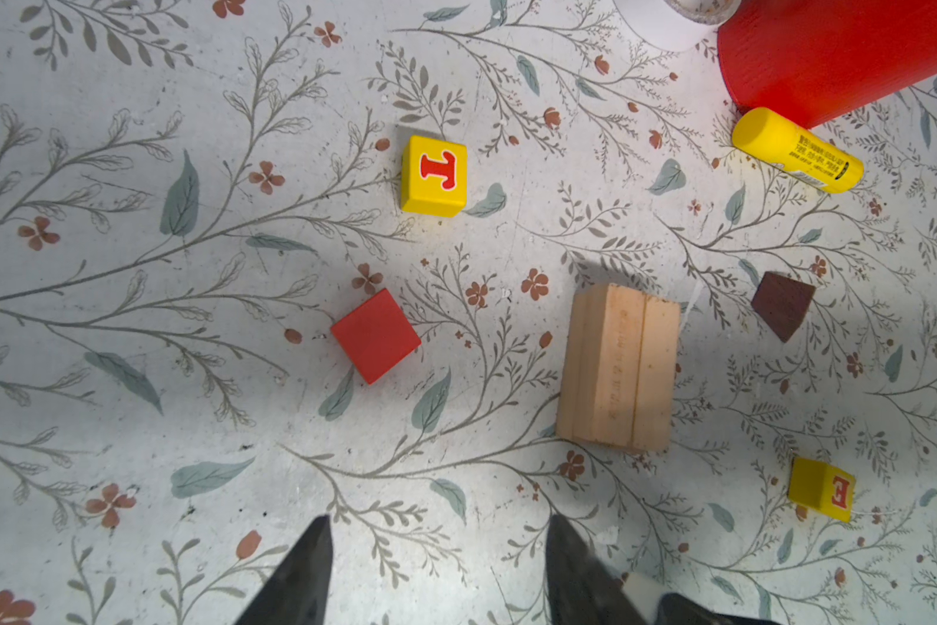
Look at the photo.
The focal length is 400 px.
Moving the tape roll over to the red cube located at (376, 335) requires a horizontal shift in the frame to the left.
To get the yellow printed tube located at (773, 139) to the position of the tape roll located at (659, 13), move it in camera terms 84 mm to the left, 65 mm up and 17 mm back.
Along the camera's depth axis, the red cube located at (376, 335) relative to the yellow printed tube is closer.
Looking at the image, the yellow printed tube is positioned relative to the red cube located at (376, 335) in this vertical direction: up.
